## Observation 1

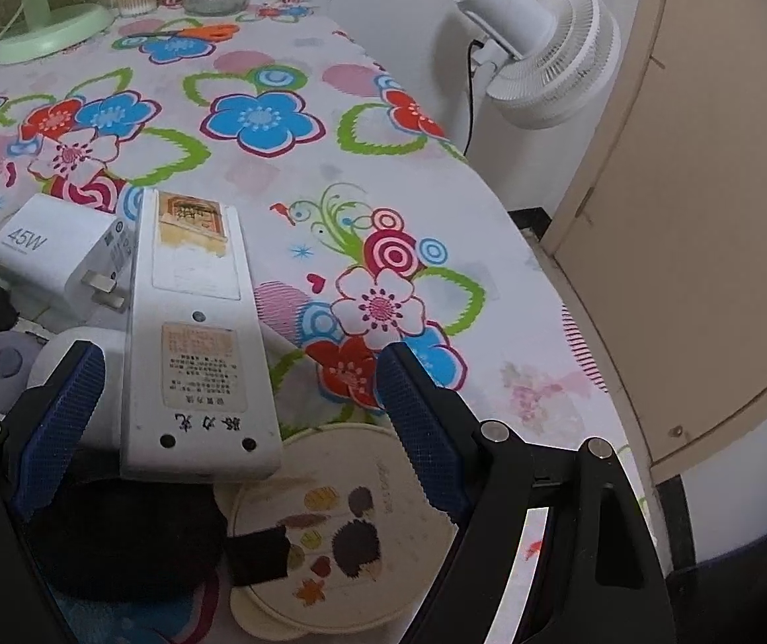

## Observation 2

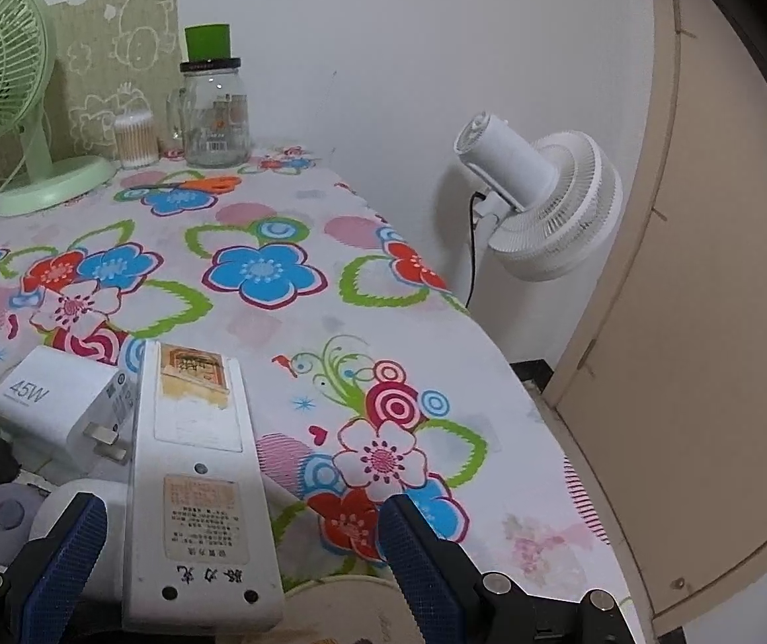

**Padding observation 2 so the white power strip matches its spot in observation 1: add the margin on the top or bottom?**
bottom

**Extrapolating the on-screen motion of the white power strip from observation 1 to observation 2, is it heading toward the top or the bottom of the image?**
the bottom

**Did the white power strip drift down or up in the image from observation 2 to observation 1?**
up

